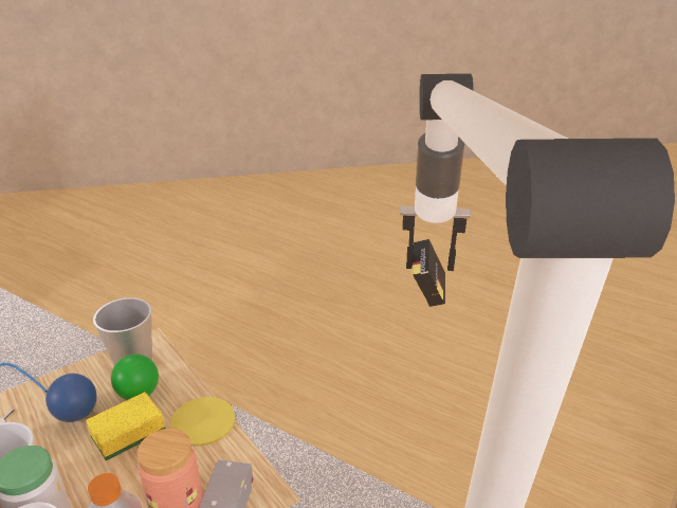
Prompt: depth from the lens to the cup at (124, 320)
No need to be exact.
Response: 108 centimeters

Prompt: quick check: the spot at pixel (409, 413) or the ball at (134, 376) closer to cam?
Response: the ball at (134, 376)

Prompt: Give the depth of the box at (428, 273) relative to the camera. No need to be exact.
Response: 107 centimeters

